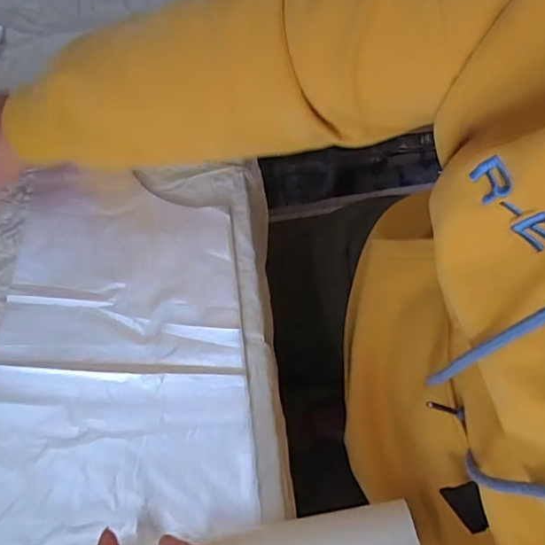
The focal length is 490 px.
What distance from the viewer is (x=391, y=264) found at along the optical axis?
427 millimetres

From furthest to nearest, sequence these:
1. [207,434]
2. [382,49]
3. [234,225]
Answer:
[234,225]
[207,434]
[382,49]

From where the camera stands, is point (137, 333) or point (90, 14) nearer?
point (137, 333)

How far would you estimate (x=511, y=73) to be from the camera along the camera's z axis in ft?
0.65

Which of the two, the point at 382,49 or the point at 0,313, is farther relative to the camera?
the point at 0,313

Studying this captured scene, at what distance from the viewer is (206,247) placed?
1.395 feet

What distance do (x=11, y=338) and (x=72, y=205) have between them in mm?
121

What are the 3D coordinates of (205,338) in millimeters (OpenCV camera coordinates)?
(-53, 46, 405)

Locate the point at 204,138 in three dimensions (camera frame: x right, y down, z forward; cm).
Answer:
(-4.8, -9.7, 33.4)

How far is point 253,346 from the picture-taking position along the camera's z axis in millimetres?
405

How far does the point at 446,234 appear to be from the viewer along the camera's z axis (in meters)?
0.26

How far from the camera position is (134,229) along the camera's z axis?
1.437 feet

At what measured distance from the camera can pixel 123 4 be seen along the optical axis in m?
0.53

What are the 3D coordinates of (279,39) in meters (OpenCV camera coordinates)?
(0.005, -0.144, 0.278)

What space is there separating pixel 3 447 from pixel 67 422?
0.159 ft

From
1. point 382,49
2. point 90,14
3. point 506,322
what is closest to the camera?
point 382,49

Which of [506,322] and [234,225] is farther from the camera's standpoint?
[234,225]

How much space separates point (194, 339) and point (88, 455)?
0.11m

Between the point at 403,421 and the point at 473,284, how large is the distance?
16.9cm

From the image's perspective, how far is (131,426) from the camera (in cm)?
39.3

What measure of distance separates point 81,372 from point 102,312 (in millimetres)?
48

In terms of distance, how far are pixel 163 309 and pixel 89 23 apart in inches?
13.69

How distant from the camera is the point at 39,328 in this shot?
420mm
